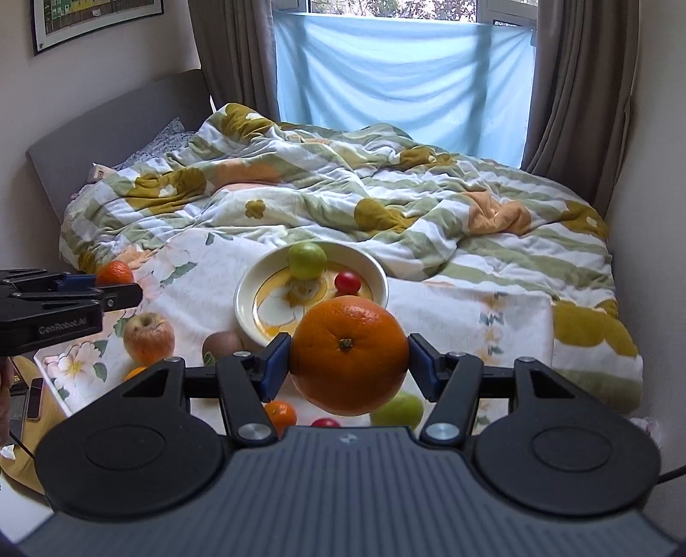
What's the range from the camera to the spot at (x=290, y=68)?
147.8 centimetres from the camera.

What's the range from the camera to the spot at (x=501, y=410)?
29.0 centimetres from the camera.

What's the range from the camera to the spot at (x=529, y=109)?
116.8 centimetres from the camera.

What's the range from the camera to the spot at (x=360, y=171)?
109.8 centimetres from the camera.

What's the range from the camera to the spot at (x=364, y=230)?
83.9 centimetres from the camera.

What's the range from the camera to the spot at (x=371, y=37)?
123.8 centimetres from the camera.

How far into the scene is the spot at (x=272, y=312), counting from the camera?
It's 40.9 centimetres away.

